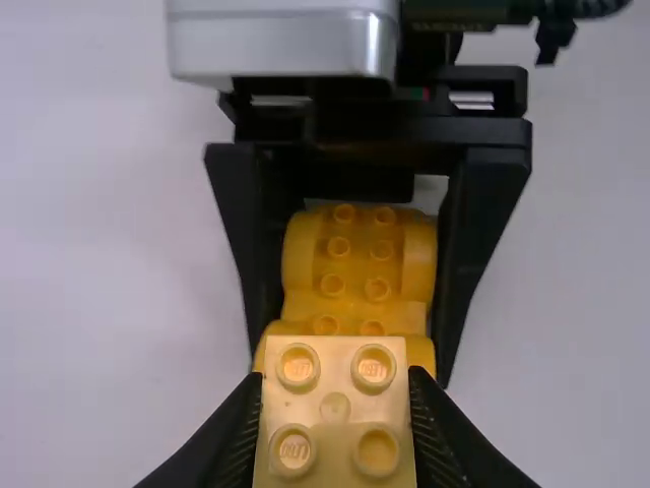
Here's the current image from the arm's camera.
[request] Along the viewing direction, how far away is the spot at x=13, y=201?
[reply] 20.3 cm.
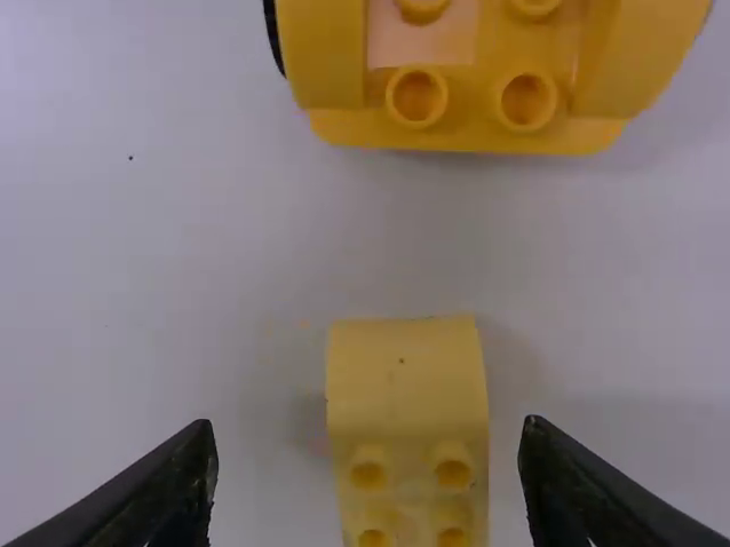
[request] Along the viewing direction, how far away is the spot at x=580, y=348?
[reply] 10.1 cm.
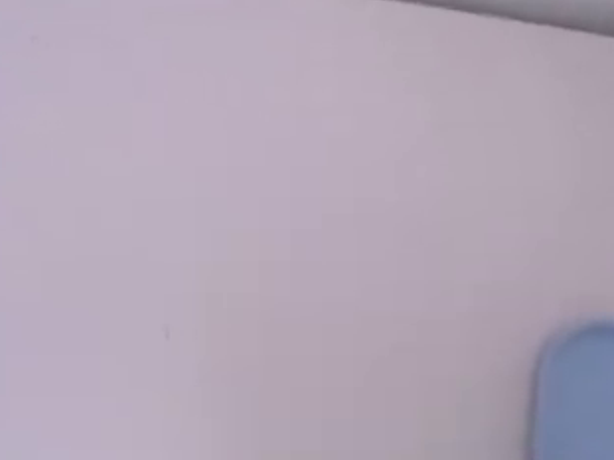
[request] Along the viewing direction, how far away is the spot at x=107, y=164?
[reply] 40.6 cm.
